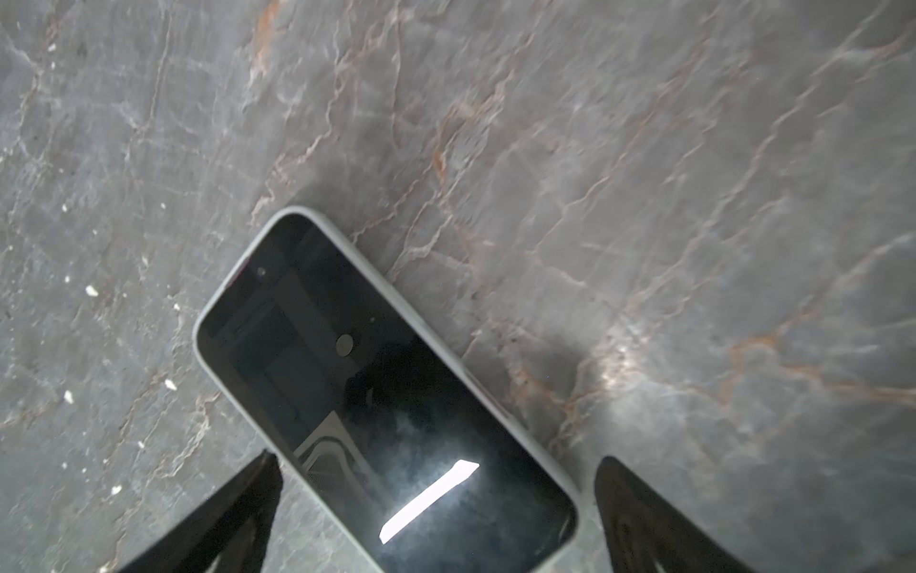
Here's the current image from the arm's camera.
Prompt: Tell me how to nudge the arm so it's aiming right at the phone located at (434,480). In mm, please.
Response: left 0 mm / down 23 mm

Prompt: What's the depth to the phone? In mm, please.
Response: 116 mm

